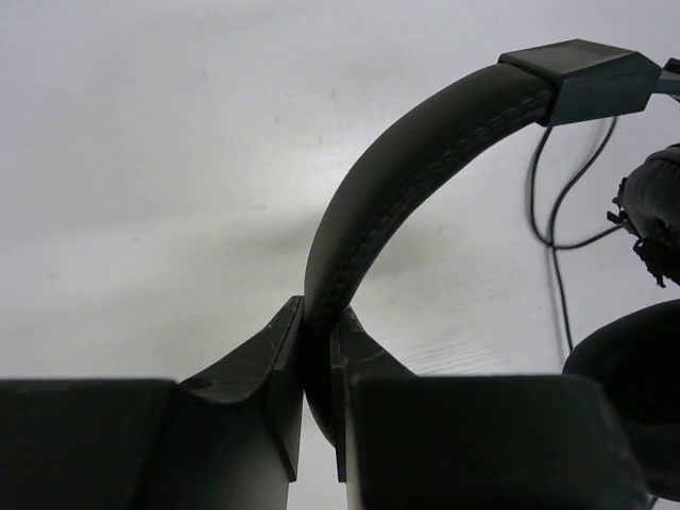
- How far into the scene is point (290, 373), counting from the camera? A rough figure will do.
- around 8 centimetres
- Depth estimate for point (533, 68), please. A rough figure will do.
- around 10 centimetres
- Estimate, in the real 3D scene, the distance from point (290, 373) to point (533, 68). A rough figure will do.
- around 9 centimetres
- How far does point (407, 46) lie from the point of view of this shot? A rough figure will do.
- around 31 centimetres
